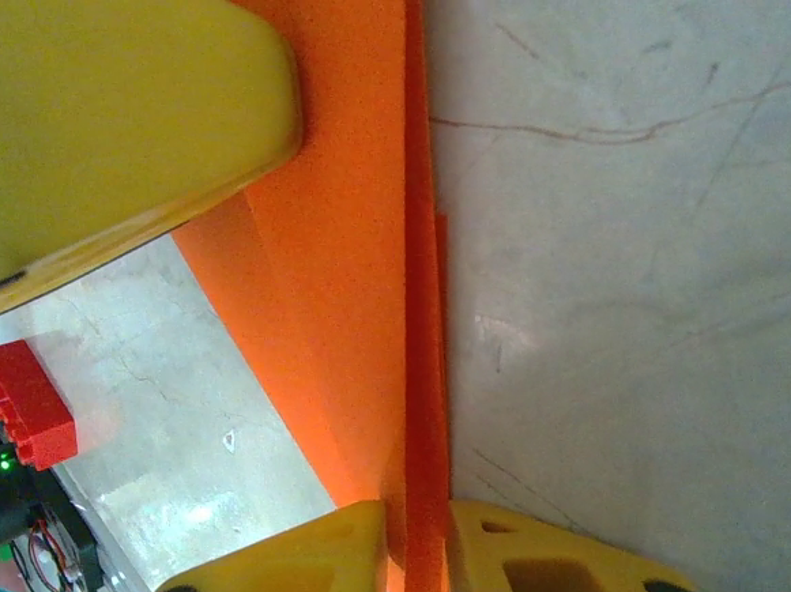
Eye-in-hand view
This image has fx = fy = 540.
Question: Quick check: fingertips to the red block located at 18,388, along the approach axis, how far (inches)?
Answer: Approx. 6.3 inches.

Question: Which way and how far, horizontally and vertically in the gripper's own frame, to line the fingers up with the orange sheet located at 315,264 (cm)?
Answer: It's 1.7 centimetres to the left and 4.4 centimetres up.

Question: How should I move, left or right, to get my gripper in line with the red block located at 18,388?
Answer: Looks like left.

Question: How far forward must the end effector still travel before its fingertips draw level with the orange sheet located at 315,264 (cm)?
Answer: Approx. 1.2 centimetres.

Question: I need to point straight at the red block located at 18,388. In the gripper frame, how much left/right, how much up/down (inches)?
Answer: The in-plane displacement from the gripper axis to the red block located at 18,388 amounts to 8.0 inches to the left and 2.9 inches down.

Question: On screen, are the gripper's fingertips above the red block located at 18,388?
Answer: No.

